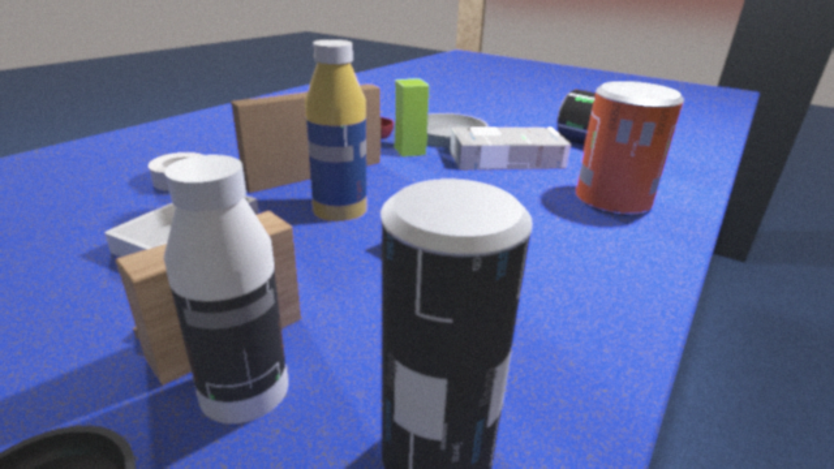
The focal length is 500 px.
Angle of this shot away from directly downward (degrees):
61
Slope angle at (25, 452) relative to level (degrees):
79
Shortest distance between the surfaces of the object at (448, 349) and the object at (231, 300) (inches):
2.4
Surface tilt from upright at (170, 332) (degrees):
0
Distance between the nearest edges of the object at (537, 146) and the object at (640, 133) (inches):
1.9
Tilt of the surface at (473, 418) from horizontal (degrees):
90
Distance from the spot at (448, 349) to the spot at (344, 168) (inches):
10.9
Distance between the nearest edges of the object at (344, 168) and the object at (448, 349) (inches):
8.8
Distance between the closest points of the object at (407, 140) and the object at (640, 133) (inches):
7.1
